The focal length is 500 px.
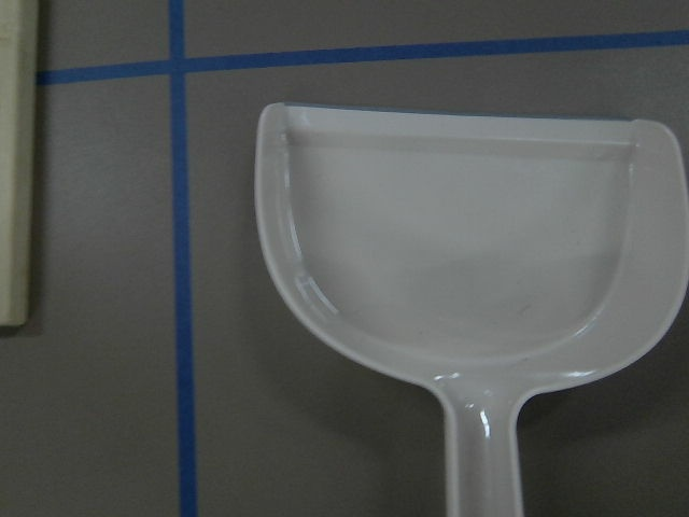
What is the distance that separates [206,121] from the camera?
330 millimetres

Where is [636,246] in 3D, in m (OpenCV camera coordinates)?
(0.173, -0.009, 0.296)

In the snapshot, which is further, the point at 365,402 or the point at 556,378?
the point at 365,402

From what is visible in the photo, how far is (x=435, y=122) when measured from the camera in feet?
1.032

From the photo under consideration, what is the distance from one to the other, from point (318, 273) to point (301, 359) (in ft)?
0.178

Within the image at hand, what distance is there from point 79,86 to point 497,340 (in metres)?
0.321

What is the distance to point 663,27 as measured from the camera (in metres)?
0.320

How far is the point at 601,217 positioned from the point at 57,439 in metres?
0.365

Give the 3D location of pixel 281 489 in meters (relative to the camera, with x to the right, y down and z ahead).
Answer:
(-0.038, 0.137, 0.302)

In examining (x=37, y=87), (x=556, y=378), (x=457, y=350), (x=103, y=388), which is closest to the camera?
(x=556, y=378)

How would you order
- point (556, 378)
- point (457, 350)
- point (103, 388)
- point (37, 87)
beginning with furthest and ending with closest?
point (37, 87) → point (103, 388) → point (457, 350) → point (556, 378)

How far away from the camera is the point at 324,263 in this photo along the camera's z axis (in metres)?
0.305

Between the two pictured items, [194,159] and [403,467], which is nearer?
[403,467]

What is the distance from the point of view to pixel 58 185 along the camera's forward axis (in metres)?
0.331

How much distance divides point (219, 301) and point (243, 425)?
3.09 inches

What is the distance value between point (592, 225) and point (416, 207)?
0.108 meters

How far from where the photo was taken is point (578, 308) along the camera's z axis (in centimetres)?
29.8

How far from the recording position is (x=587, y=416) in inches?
11.73

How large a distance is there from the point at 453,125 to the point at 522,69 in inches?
2.38

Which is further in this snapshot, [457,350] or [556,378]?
[457,350]

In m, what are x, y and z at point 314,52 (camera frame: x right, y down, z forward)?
(-0.020, -0.139, 0.332)

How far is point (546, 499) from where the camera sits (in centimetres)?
29.5

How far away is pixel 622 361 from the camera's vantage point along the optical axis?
0.873 feet
